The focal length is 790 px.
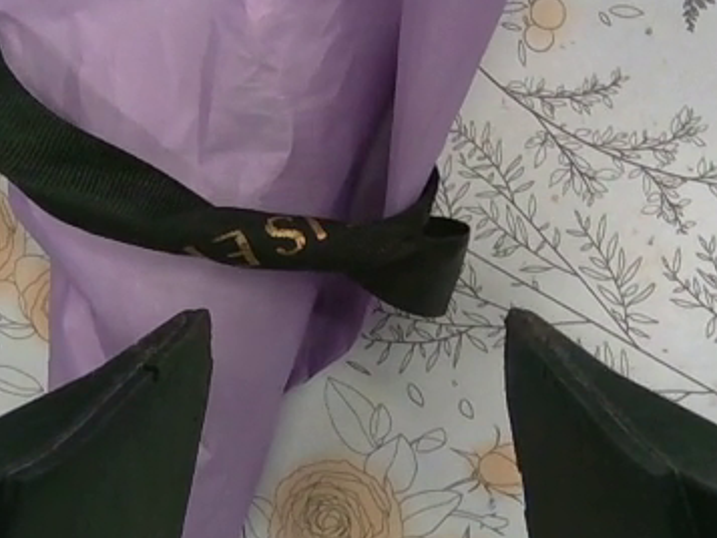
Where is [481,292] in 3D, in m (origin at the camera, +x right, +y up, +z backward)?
(0.036, -0.007, -0.232)

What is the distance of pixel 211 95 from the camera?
0.173m

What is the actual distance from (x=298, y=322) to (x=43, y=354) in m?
0.098

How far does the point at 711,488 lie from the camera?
0.220 ft

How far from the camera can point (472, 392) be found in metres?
0.235

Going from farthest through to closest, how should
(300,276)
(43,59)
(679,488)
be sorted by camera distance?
(300,276), (43,59), (679,488)

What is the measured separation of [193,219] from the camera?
0.172 m

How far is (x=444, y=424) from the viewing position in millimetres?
237

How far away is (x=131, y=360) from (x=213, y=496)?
0.101 m

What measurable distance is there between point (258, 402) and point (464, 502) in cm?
7.8

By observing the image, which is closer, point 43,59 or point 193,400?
point 193,400

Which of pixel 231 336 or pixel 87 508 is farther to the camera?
pixel 231 336

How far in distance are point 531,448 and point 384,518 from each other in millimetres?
127

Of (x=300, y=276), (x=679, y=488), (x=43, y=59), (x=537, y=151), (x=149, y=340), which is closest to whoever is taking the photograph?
(x=679, y=488)

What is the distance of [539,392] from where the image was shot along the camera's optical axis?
119 millimetres

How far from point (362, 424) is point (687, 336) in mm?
98

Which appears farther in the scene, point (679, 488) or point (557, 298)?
point (557, 298)

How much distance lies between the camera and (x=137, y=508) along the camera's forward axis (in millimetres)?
103

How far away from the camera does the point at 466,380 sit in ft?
0.771

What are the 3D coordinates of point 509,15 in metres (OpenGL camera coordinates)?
(0.043, 0.073, -0.223)

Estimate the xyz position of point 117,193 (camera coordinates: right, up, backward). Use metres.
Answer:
(-0.053, 0.017, -0.172)

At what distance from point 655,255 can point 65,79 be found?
0.537ft

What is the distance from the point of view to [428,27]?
14.0 cm
